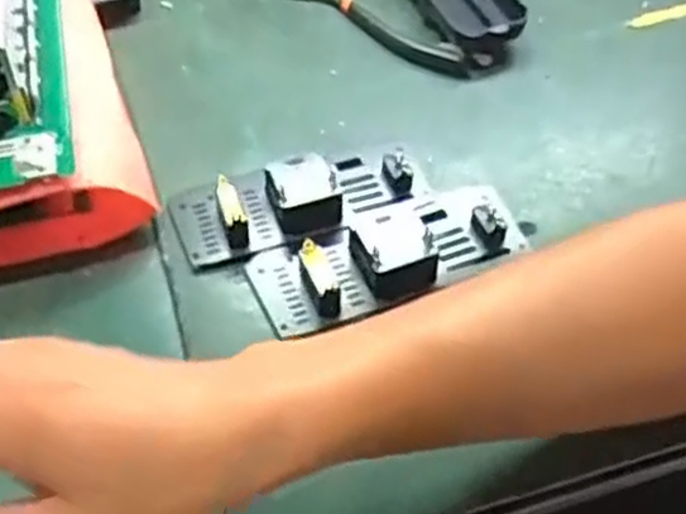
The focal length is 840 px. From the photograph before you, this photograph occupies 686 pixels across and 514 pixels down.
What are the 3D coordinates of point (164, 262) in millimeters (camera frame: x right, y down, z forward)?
(-97, 3, 449)

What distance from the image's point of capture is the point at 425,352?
0.972 ft

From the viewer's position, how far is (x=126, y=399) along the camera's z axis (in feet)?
0.842

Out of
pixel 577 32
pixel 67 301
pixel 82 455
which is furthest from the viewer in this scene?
pixel 577 32

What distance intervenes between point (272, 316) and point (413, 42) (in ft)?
0.742

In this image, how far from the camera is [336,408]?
0.923 feet

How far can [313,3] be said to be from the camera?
1.929ft

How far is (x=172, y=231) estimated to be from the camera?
1.499 feet

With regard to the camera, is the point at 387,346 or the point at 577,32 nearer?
the point at 387,346

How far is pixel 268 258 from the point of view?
44.9cm

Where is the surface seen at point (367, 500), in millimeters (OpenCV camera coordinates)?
(10, 106, 373)

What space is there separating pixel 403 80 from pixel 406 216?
0.398ft

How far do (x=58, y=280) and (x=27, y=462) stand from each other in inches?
8.43

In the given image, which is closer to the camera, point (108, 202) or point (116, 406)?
point (116, 406)

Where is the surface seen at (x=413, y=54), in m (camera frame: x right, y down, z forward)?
(0.045, -0.132, 0.552)

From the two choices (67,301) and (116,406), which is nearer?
(116,406)

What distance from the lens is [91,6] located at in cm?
52.2

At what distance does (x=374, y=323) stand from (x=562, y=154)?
0.800 feet

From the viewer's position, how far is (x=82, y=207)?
0.465 meters

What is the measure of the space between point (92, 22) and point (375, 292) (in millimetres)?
251

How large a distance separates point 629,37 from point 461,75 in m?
0.118

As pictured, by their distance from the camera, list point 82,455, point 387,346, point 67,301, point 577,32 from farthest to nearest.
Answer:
point 577,32 → point 67,301 → point 387,346 → point 82,455

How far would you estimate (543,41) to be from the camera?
0.570 m
